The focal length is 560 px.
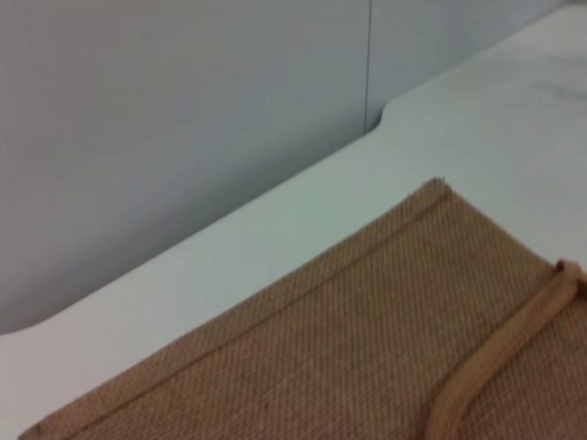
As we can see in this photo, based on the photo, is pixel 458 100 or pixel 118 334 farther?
pixel 458 100

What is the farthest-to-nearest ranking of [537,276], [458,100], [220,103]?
1. [458,100]
2. [220,103]
3. [537,276]

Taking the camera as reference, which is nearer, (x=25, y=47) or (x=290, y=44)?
(x=25, y=47)

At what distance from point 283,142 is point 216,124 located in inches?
2.85

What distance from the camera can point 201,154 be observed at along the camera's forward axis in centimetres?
38.3

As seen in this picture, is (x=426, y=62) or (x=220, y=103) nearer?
(x=220, y=103)

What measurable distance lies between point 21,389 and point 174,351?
11.1 cm

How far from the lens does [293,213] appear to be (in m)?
0.388

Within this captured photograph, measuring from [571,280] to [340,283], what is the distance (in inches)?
3.98

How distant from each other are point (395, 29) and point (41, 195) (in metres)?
0.317

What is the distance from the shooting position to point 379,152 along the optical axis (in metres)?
0.447

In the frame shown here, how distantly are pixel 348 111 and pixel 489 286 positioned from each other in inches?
10.16

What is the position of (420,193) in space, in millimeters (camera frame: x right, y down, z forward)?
(68, -15, 288)

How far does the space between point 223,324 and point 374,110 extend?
1.066ft

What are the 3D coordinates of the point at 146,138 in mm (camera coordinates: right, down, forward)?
(-87, -52, 347)

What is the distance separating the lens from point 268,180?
0.443 m

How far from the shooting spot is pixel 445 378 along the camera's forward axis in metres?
0.222

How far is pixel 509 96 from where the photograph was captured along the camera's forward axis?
513mm

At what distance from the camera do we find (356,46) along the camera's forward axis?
1.473 feet

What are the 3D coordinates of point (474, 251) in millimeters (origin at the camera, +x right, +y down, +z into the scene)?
(91, 14, 274)

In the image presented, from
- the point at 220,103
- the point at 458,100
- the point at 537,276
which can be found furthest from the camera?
the point at 458,100

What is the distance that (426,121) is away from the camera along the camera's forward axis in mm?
485

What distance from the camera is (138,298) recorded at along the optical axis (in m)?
0.331
